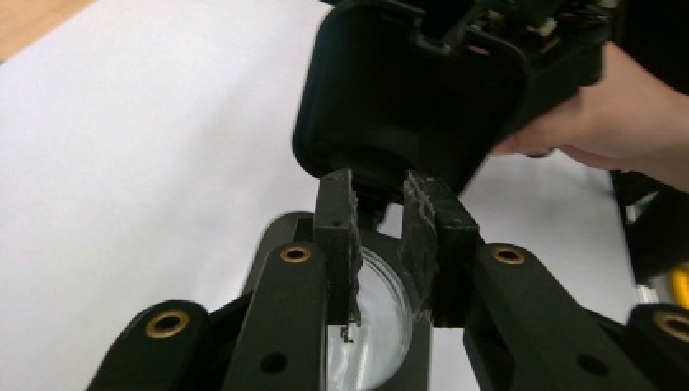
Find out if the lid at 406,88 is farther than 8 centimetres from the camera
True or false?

true

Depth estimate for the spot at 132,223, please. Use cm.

21.5 centimetres

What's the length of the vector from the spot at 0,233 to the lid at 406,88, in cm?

22.9 centimetres

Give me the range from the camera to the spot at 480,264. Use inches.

2.8 inches

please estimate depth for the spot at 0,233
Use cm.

19.4 centimetres

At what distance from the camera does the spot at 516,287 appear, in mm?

63 millimetres

